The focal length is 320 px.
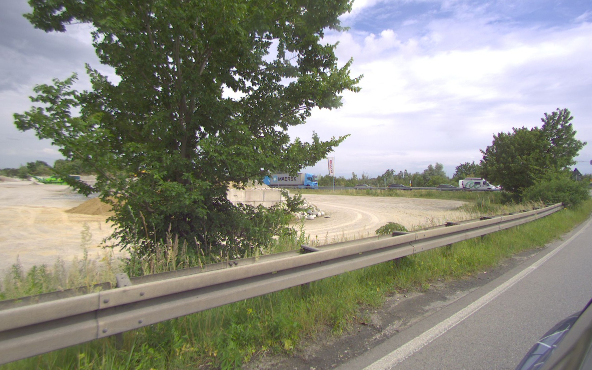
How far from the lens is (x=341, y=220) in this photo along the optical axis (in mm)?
26056

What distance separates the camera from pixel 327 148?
20.3 ft

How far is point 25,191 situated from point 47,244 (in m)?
62.8

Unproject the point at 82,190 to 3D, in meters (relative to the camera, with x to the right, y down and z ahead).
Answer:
(-2.79, 0.07, 4.16)

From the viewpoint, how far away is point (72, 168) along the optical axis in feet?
13.7

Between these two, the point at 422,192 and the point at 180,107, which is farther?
the point at 422,192

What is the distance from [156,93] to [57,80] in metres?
1.39

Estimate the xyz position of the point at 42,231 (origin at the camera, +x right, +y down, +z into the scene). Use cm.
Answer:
(-1502, 267, 1878)

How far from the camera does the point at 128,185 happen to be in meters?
4.17

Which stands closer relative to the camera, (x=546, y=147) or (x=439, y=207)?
(x=546, y=147)

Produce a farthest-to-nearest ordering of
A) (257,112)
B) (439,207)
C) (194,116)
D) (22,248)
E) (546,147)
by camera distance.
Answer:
(439,207) > (546,147) > (22,248) > (257,112) > (194,116)

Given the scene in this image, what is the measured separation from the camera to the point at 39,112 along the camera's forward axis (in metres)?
3.22

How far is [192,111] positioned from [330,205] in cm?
3537

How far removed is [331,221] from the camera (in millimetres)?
25666

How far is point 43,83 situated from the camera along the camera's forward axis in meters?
3.41

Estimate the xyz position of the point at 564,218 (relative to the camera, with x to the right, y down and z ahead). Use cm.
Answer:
(1003, 122, 1242)

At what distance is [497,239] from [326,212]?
23516 mm

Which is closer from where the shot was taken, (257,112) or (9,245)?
(257,112)

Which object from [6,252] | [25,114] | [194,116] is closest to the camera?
[25,114]

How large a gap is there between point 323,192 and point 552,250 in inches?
2476

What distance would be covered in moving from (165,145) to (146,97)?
1108mm

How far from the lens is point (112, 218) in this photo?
4322 millimetres

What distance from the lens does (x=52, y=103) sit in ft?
12.0
